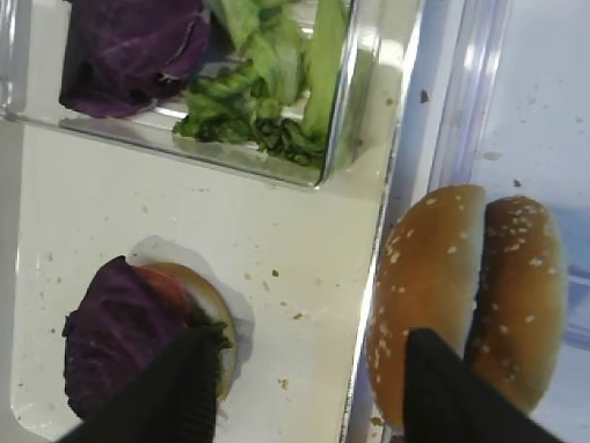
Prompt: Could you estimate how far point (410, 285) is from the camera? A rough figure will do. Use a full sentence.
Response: The distance from the camera to point (410, 285) comes out to 174 millimetres.

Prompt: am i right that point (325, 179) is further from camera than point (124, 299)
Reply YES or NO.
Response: NO.

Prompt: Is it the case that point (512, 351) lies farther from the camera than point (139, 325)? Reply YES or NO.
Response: NO.

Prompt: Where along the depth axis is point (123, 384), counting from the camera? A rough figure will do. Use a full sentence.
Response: The photo places point (123, 384) at a depth of 297 millimetres.

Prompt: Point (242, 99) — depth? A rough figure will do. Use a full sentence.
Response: Point (242, 99) has a depth from the camera of 293 millimetres.

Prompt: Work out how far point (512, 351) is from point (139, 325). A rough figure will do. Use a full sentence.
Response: The distance of point (512, 351) from point (139, 325) is about 190 millimetres.

